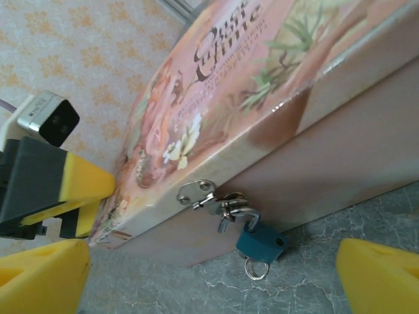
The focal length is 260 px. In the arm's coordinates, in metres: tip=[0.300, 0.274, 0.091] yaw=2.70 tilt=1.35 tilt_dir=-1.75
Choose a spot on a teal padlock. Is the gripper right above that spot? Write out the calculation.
Teal padlock: pixel (261, 242)
Where the gripper would land: (325, 290)
Gap right in the image ≈ -0.016 m
Gap up in the image ≈ 0.024 m
Image right, in the arm's axes = (cos(yaw), sin(yaw)) = (cos(2.70), sin(2.70)) = (-0.904, 0.427)
Image up, in the arm's axes = (-sin(yaw), cos(yaw)) = (-0.427, -0.904)
Move = gap right · image right + gap up · image up = -0.016 · (-0.904, 0.427) + 0.024 · (-0.427, -0.904) = (0.004, -0.029) m
Goal = tip + move = (0.300, 0.274) + (0.004, -0.029) = (0.304, 0.245) m
Distance to move = √(0.004² + (-0.029)²) = 0.029 m
Lined up (within 0.02 m)? 0.029 ≥ 0.02, so no
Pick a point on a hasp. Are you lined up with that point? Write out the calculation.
Hasp: pixel (196, 192)
Where the gripper would land: (325, 290)
Gap right in the image ≈ -0.010 m
Gap up in the image ≈ 0.030 m
Image right, in the arm's axes = (cos(yaw), sin(yaw)) = (cos(2.70), sin(2.70)) = (-0.904, 0.427)
Image up, in the arm's axes = (-sin(yaw), cos(yaw)) = (-0.427, -0.904)
Move = gap right · image right + gap up · image up = -0.010 · (-0.904, 0.427) + 0.030 · (-0.427, -0.904) = (-0.004, -0.031) m
Goal = tip + move = (0.300, 0.274) + (-0.004, -0.031) = (0.296, 0.243) m
Distance to move = √((-0.004)² + (-0.031)²) = 0.031 m
Lined up (within 0.02 m)? 0.031 ≥ 0.02, so no
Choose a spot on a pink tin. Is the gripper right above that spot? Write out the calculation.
Pink tin: pixel (215, 84)
Where the gripper would land: (325, 290)
Gap right in the image ≈ 0.018 m (measured parallel to the ground, though from here the point appears left of the landing spot)
Gap up in the image ≈ 0.077 m
Image right, in the arm's axes = (cos(yaw), sin(yaw)) = (cos(2.70), sin(2.70)) = (-0.904, 0.427)
Image up, in the arm's axes = (-sin(yaw), cos(yaw)) = (-0.427, -0.904)
Move = gap right · image right + gap up · image up = 0.018 · (-0.904, 0.427) + 0.077 · (-0.427, -0.904) = (-0.049, -0.062) m
Goal = tip + move = (0.300, 0.274) + (-0.049, -0.062) = (0.251, 0.212) m
Distance to move = √((-0.049)² + (-0.062)²) = 0.079 m
Lined up (within 0.02 m)? 0.079 ≥ 0.02, so no
